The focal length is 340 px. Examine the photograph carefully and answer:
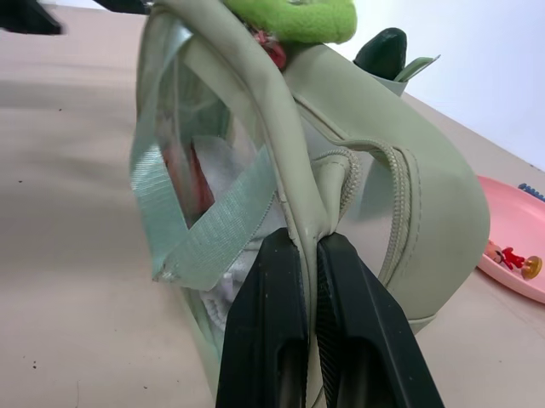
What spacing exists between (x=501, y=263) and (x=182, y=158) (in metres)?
0.324

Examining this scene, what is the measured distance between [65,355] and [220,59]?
0.166 meters

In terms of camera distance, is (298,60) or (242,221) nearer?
(242,221)

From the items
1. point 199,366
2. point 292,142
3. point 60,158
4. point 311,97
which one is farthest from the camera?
point 60,158

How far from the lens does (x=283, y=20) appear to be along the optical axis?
15.5 centimetres

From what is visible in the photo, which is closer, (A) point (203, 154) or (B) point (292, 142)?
(B) point (292, 142)

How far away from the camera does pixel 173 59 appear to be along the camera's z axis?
0.523 ft

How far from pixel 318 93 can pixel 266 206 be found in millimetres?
61

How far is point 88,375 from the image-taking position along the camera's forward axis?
16.7 cm

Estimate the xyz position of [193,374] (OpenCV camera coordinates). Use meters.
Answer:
(-0.040, 0.093, 0.181)

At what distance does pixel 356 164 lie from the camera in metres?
0.101

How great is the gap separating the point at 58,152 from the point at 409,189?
0.306 metres

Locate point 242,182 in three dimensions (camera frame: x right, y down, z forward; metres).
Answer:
(-0.009, -0.007, 0.114)

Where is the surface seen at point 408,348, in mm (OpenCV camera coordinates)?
(26, 26, 60)

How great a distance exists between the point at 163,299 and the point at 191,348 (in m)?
0.037

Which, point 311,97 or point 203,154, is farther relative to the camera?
point 203,154

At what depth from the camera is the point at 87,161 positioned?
0.298 meters

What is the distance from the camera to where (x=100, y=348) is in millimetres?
179

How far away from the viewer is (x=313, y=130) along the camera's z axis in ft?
0.417

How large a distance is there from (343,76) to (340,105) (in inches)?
0.56

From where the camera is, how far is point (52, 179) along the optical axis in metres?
0.270

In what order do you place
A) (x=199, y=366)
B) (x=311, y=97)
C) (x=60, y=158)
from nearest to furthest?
(x=311, y=97)
(x=199, y=366)
(x=60, y=158)

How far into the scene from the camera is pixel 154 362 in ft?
0.592
